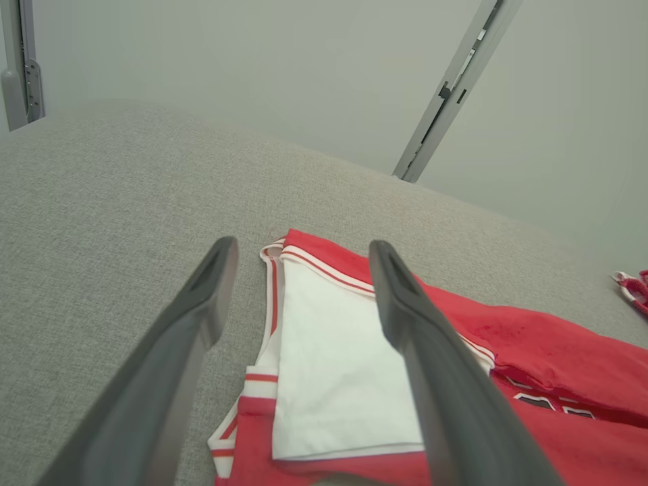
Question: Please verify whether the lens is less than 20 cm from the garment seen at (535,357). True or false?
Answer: false

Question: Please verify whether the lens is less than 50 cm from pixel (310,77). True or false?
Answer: false

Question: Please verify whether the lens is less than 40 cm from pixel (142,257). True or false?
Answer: true

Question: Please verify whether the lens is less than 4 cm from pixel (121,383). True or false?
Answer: false

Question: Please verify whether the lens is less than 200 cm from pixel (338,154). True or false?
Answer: true

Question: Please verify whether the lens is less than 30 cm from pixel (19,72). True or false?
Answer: false

